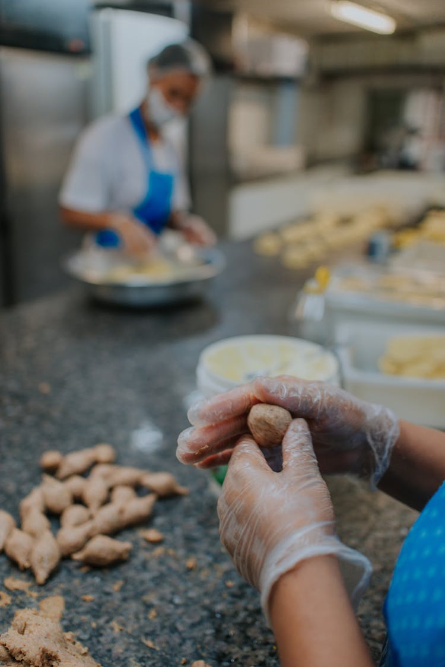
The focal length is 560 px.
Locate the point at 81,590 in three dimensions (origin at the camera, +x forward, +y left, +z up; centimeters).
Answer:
(83, 21, -38)

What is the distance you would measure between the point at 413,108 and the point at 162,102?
5229 mm

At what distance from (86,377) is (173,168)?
1750mm

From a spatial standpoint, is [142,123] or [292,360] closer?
[292,360]

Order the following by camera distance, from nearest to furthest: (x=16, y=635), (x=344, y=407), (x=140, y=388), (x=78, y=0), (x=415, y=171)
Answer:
(x=16, y=635) → (x=344, y=407) → (x=140, y=388) → (x=78, y=0) → (x=415, y=171)

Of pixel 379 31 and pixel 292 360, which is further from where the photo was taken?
pixel 379 31

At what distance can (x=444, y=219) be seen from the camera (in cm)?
324

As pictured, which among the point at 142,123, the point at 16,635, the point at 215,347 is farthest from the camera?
the point at 142,123

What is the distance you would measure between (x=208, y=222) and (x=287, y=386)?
4966 millimetres

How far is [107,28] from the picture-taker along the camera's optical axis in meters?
4.05

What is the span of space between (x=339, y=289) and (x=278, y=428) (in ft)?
3.55

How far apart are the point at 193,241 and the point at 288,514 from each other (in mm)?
2277

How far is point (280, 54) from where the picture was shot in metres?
5.89

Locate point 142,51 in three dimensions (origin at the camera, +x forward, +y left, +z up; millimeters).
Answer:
(4336, 621, 2195)

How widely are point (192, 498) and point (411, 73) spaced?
6213 mm

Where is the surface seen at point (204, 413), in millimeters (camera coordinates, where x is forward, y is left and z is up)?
(740, 23, -106)

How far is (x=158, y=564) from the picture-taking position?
890 mm

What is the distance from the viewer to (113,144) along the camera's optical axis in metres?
2.62

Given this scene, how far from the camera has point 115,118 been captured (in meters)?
2.65

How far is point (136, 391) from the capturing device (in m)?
1.48

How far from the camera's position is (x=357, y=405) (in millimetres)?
841

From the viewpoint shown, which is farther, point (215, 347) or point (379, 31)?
point (379, 31)

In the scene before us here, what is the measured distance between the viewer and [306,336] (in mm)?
1709
